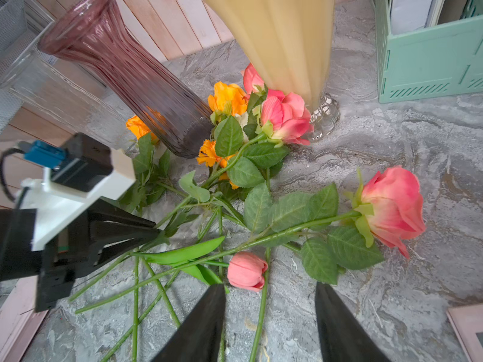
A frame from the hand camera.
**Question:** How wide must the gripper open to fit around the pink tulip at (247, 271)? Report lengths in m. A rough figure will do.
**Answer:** 0.04 metres

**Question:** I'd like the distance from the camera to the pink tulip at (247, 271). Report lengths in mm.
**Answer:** 231 millimetres

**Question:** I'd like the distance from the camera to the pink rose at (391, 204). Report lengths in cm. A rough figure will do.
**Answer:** 17 centimetres

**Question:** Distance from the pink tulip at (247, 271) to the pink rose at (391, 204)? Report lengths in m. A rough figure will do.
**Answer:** 0.16 metres

